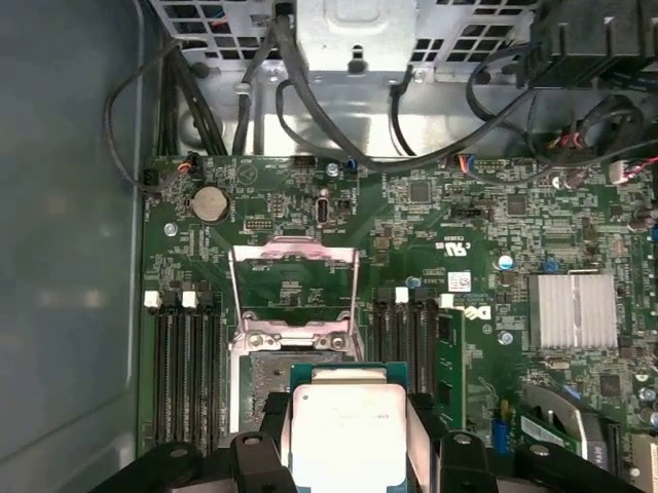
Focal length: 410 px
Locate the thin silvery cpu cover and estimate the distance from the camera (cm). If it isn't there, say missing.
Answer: column 295, row 269, 23.7cm
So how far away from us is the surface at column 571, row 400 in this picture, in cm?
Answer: 17.8cm
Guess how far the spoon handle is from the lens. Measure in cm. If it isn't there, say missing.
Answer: missing
